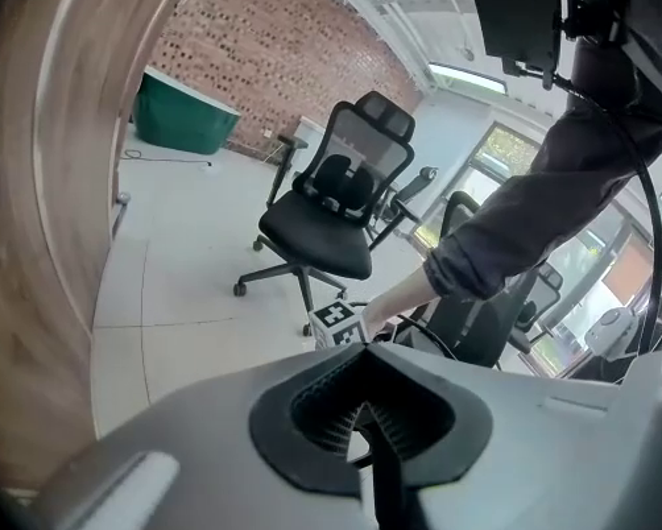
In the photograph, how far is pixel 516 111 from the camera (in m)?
1.576

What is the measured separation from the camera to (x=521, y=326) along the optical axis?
4.692ft

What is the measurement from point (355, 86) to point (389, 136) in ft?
7.501

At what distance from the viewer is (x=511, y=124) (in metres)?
1.841

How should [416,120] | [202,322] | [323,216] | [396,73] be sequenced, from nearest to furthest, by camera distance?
[202,322]
[323,216]
[396,73]
[416,120]

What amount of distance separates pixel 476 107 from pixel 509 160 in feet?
3.443

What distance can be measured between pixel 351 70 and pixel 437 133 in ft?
5.760

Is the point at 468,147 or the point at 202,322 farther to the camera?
the point at 468,147

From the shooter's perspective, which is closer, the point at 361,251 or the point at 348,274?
the point at 348,274

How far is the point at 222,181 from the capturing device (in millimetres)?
1643

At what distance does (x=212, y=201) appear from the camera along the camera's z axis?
137.8 cm

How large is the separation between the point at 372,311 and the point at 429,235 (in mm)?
3353

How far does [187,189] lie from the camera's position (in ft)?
4.291

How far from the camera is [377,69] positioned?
2103 millimetres

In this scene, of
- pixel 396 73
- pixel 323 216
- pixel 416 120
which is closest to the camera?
pixel 323 216

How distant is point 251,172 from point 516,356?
4125 mm

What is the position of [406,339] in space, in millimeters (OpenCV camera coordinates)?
(132, 137, 331)

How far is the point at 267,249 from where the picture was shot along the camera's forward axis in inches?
51.61

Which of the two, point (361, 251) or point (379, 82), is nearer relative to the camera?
point (361, 251)

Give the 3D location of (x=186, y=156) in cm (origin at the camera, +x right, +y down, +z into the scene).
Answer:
(-146.5, -102.4, 162.2)

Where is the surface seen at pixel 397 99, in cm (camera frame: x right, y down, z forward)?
(106.1, -286.4, 262.7)

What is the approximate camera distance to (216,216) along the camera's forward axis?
1.279m

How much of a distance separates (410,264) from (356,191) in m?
1.775
